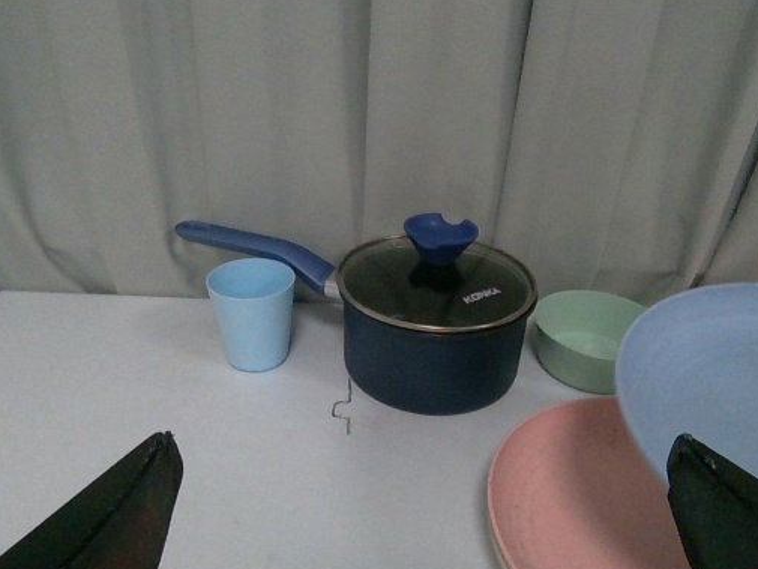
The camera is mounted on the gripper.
**am i left of the light blue plate at column 728, row 364
Reply YES or NO.**
YES

**Horizontal and vertical move so the jaws point at the pink plate at column 583, row 524? (in inches) Count left and down as positive.**
-5.6, +9.8

**Estimate the camera's range to the light blue plate at column 728, row 364. (in inches)**
14.6

